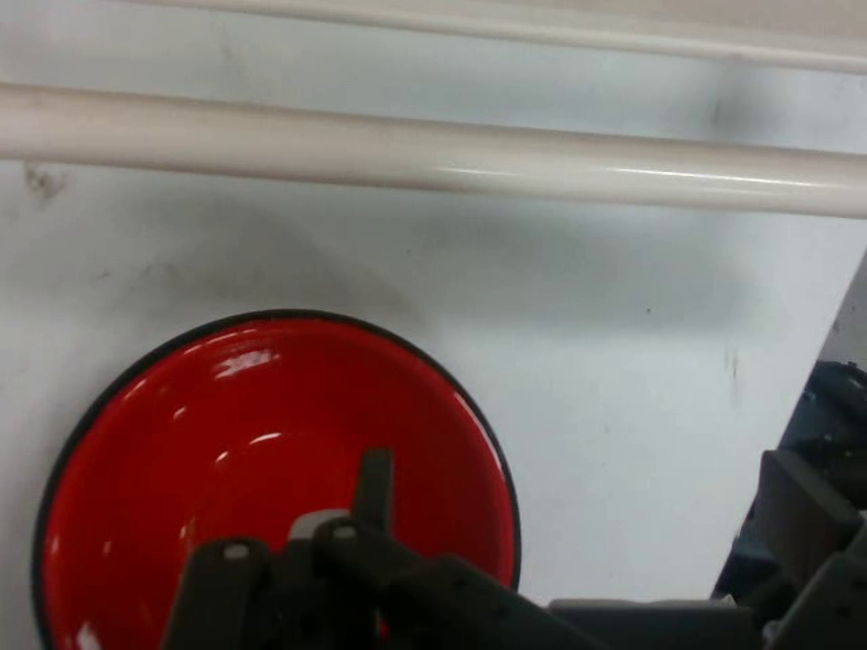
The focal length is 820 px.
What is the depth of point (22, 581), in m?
0.308
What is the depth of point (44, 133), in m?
0.218
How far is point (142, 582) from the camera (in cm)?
29.4
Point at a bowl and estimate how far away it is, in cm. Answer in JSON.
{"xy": [244, 459], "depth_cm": 32.0}
